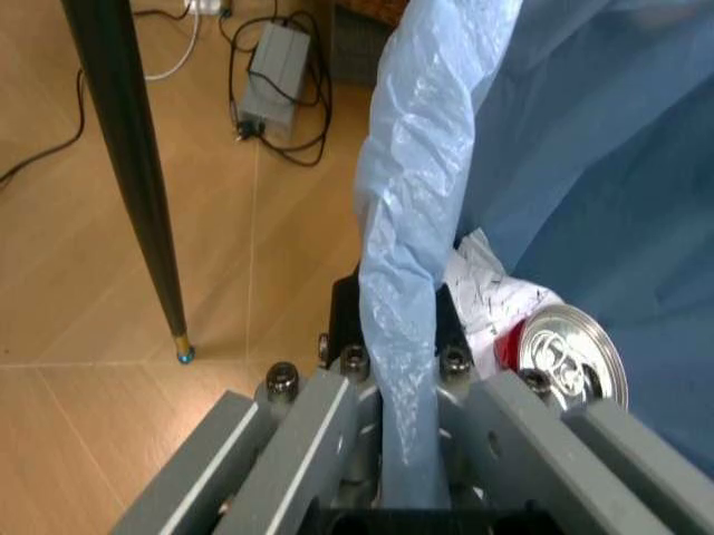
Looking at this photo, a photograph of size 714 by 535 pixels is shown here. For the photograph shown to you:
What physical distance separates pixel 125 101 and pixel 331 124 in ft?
2.323

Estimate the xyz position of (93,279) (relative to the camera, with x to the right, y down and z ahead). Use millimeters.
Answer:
(-561, 15, 764)

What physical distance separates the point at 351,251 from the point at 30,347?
2.200 feet

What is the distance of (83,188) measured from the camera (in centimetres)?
82.3

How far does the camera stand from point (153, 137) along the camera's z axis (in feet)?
1.236

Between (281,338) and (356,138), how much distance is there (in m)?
0.462

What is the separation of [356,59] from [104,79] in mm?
802

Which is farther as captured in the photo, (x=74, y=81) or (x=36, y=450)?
(x=74, y=81)

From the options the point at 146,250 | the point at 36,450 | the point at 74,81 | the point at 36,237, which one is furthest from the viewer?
the point at 74,81

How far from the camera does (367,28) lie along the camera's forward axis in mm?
990

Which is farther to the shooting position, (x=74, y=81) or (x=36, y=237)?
(x=74, y=81)

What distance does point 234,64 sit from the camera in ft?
3.306

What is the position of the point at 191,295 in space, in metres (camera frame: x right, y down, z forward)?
(-0.361, 0.043, 0.787)

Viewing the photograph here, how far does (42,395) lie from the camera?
0.681 m

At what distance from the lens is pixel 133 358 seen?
28.60 inches

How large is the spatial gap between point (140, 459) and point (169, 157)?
1.708ft

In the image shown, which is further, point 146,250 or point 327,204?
point 327,204

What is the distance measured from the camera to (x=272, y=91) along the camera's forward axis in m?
0.939

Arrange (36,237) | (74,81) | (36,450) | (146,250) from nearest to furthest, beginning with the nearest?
(146,250)
(36,450)
(36,237)
(74,81)

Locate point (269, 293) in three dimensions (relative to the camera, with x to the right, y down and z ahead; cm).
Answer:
(-19.8, 4.1, 81.9)

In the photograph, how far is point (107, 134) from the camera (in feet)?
1.139

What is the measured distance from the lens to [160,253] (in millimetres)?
482

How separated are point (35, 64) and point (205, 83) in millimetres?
407
